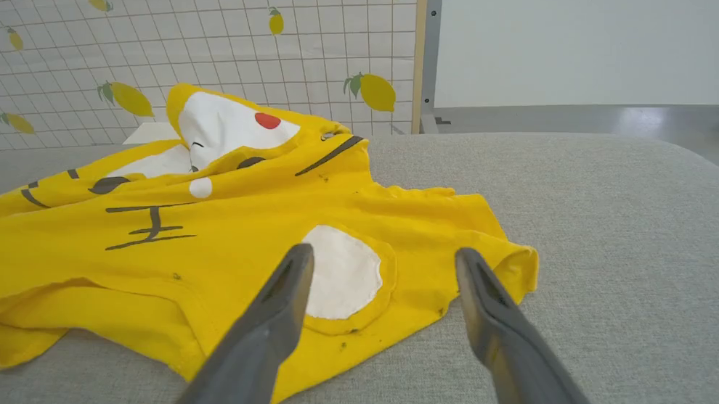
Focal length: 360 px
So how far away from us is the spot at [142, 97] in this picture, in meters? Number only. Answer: 0.864
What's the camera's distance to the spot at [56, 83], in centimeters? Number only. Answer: 84.7
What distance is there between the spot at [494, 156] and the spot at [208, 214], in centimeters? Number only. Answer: 25.1
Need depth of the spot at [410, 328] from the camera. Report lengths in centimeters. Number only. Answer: 19.0
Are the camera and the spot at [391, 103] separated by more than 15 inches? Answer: Yes.
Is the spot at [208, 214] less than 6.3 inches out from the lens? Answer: No.
